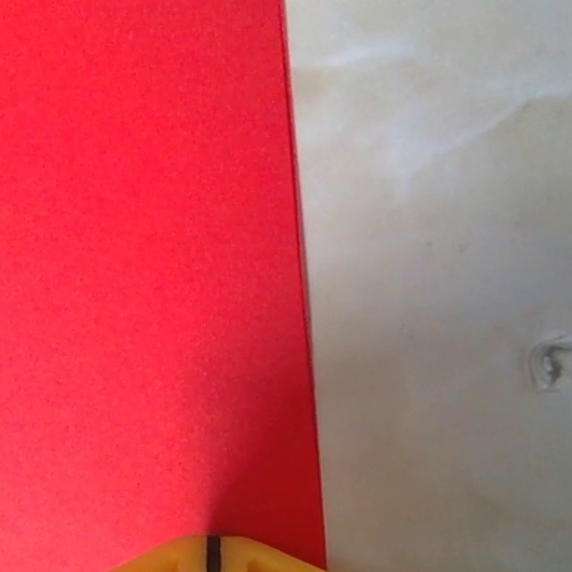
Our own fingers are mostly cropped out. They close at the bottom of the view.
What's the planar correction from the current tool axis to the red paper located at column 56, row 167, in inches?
It's 1.0 inches to the left and 2.3 inches up.
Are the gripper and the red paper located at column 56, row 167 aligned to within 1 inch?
no
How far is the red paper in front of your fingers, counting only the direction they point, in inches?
0.9 inches more.
